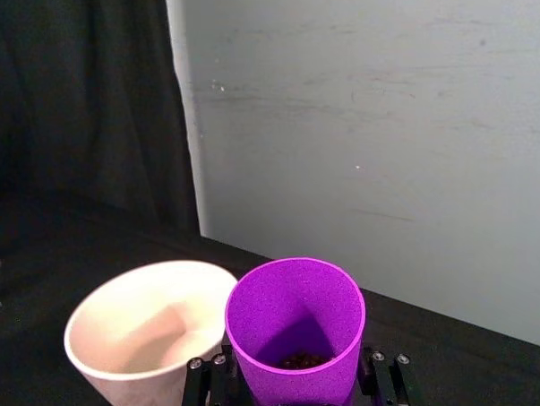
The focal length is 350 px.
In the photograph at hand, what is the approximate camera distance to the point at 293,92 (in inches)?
27.32

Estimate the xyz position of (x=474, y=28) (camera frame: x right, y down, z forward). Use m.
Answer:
(0.291, -0.249, 0.496)

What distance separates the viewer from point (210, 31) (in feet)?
2.469

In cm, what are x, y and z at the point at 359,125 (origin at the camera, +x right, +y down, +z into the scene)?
(16.4, -14.1, 64.3)

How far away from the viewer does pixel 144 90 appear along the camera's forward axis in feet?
2.598

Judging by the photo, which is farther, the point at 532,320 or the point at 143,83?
the point at 143,83

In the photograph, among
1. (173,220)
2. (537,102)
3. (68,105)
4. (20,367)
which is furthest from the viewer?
(173,220)

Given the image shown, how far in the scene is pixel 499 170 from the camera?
54.2 cm

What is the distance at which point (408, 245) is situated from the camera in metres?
0.673

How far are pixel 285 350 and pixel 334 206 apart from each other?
588 mm

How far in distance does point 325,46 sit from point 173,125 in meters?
0.393

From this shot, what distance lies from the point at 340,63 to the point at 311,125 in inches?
5.03

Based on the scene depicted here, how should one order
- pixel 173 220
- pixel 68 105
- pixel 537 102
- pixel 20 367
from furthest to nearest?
pixel 173 220
pixel 68 105
pixel 537 102
pixel 20 367

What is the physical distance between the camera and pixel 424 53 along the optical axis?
54.3cm

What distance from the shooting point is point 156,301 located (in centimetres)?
33.3

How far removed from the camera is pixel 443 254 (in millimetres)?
641

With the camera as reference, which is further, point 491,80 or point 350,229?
point 350,229

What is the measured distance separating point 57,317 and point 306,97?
538 mm

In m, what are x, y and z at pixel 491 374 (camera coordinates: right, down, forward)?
(0.185, 0.143, 0.291)

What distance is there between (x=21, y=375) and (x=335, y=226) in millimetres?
576

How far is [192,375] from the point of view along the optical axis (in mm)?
129

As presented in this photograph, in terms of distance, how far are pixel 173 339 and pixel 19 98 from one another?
2.186 ft

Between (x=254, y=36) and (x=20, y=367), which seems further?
(x=254, y=36)
